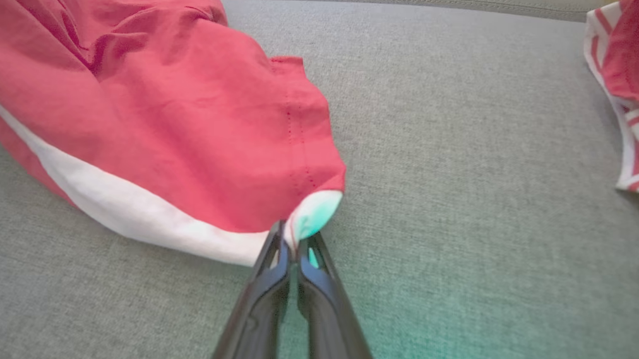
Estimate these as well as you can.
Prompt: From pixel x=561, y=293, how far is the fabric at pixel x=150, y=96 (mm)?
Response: Looks like 197 millimeters.

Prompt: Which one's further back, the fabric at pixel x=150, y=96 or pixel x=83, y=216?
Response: The more distant is the fabric at pixel x=150, y=96.

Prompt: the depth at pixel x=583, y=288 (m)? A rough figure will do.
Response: That's 0.11 meters.

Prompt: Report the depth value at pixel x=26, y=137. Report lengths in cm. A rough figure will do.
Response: Close to 12 centimeters.

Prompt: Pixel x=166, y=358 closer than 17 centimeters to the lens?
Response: yes

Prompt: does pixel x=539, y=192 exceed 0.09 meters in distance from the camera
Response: yes

